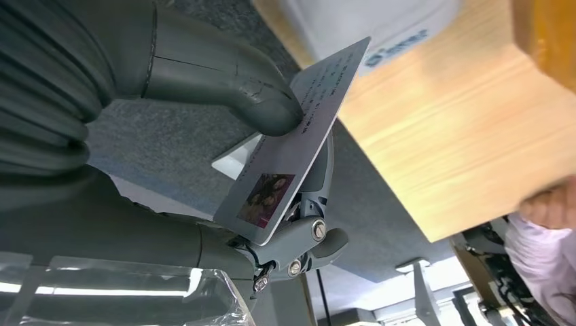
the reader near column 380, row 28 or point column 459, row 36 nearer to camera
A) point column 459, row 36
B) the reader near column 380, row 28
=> B
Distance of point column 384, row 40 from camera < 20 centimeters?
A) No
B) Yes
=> B
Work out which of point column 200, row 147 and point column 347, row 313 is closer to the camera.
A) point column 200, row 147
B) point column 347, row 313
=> A
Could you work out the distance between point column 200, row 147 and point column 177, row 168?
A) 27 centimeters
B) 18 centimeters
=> B
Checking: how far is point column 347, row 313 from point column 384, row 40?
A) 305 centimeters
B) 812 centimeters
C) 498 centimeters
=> C
